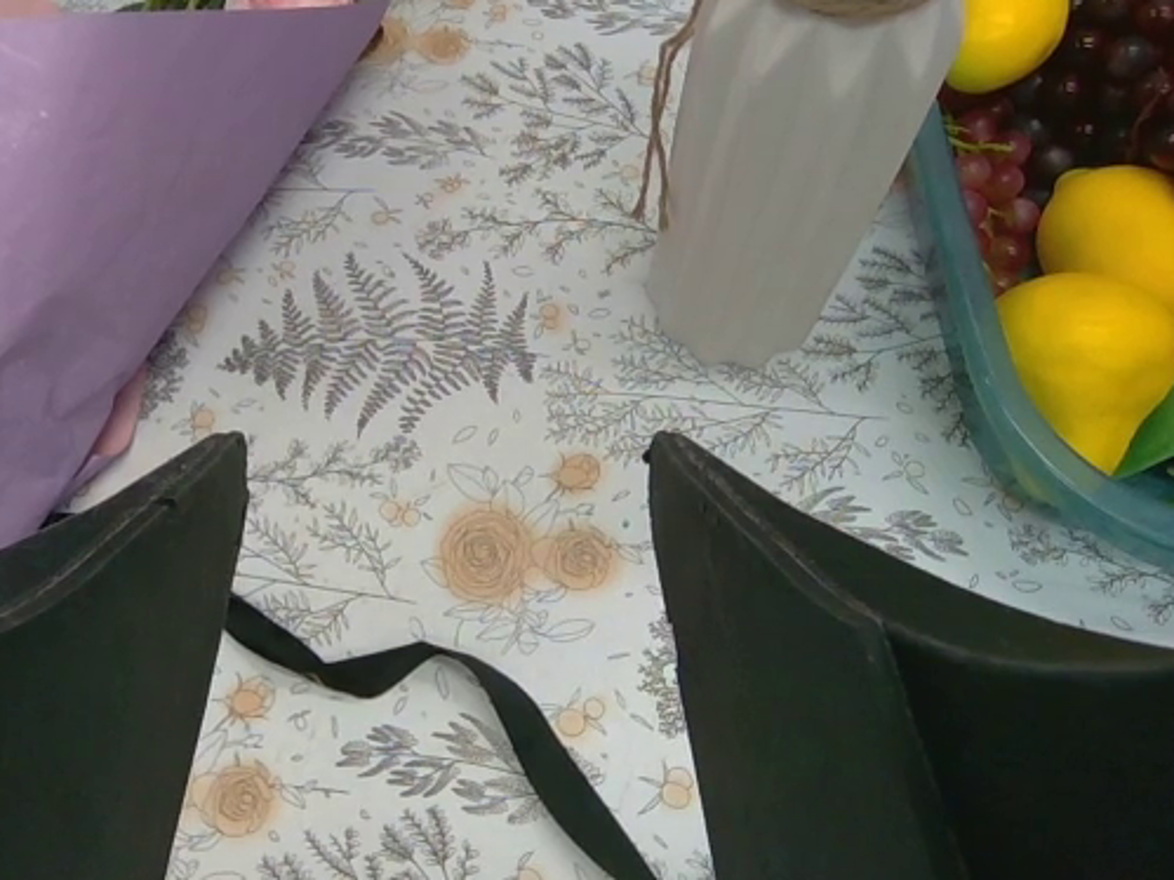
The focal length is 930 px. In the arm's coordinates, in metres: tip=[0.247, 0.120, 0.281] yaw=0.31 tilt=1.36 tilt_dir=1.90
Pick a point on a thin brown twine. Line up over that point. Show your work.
Thin brown twine: at (862, 8)
Where the gripper would land: (520, 679)
Offset right in the image ≈ 0.107 m
Offset up in the image ≈ 0.141 m
Image right, in the arm's axes = (cos(yaw), sin(yaw)) = (cos(0.31), sin(0.31)) = (0.952, 0.305)
Image up, in the arm's axes = (-sin(yaw), cos(yaw)) = (-0.305, 0.952)
Move = offset right × image right + offset up × image up = 0.107 × (0.952, 0.305) + 0.141 × (-0.305, 0.952) = (0.059, 0.167) m
Goal = tip + move = (0.247, 0.120) + (0.059, 0.167) = (0.306, 0.287) m
Length of the move = √(0.059² + 0.167²) = 0.177 m
Lined up already (within 0.02 m)? 0.177 ≥ 0.02, so no
